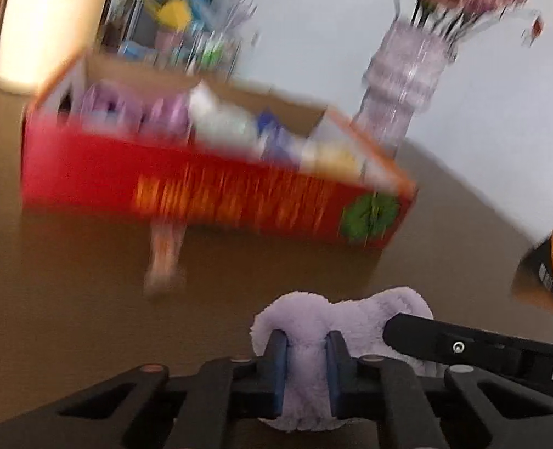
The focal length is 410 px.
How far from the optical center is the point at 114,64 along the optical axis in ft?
1.375

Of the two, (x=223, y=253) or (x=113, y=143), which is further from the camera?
(x=223, y=253)

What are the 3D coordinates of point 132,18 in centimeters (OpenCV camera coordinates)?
(-111.8, -156.6, 270.8)

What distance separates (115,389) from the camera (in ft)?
0.278

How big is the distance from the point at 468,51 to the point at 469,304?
68.8 centimetres

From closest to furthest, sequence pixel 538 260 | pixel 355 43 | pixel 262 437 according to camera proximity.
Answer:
1. pixel 262 437
2. pixel 538 260
3. pixel 355 43

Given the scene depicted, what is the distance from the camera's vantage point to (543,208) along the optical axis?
0.632m

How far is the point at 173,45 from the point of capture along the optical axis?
7.728ft

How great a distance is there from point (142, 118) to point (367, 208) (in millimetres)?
220

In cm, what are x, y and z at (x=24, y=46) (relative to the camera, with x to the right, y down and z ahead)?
(-31.7, -22.1, 40.5)

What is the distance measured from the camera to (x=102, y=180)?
26.7cm

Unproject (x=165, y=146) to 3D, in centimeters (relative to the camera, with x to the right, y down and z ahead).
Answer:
(-7.4, -5.2, 26.5)

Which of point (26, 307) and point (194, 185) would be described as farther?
point (194, 185)

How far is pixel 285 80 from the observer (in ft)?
5.295

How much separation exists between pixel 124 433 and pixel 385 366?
0.060m

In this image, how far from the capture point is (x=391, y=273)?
359mm

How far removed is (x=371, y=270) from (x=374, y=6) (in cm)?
110.9

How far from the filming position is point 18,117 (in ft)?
1.217

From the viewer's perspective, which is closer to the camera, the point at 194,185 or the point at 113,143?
the point at 113,143

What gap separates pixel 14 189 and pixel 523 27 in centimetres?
89.0

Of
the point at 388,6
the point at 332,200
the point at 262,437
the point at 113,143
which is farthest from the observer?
the point at 388,6

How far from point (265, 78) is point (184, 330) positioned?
1.705 m

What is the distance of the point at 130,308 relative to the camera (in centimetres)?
22.5
